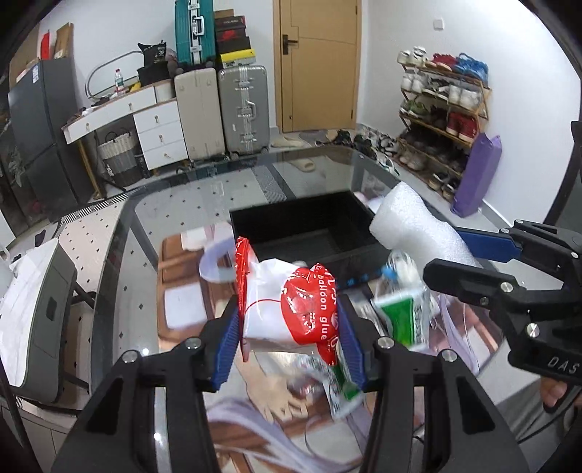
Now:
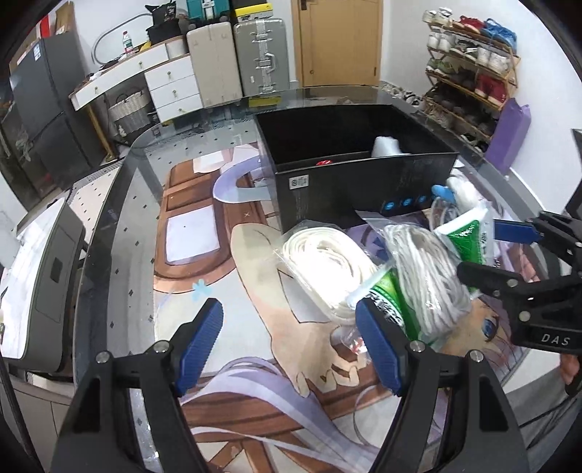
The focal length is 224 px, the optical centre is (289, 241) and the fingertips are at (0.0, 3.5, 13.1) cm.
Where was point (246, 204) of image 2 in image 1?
[225, 283]
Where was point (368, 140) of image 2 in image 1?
[327, 221]
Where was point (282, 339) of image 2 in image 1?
[254, 385]
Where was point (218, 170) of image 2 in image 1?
[202, 249]
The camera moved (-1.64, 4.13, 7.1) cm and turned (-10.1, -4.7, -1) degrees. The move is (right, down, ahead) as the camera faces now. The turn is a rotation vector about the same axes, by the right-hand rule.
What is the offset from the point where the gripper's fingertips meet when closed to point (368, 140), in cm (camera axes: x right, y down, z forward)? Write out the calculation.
Match in image 1: (327, 221)
Lens distortion: too large to triangulate
Estimated depth: about 25.6 cm
Right of the camera: about 10.2 cm
Down from the camera: about -13.1 cm
Offset = (right, down, depth) - fingertips = (10.2, -13.1, 25.6) - (0.0, 3.5, 13.1) = (10.2, -16.6, 12.5) cm
Would the fingertips close on that exact spot? no
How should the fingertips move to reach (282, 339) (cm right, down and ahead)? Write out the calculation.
Match in image 1: (254, 385)
Lens distortion: too large to triangulate
Estimated depth: about 14.6 cm
Right of the camera: about -0.5 cm
Down from the camera: about 6.8 cm
Offset = (right, down, depth) - fingertips = (-0.5, 6.8, 14.6) - (0.0, 3.5, 13.1) = (-0.5, 3.3, 1.5) cm
Would the fingertips close on that exact spot? no
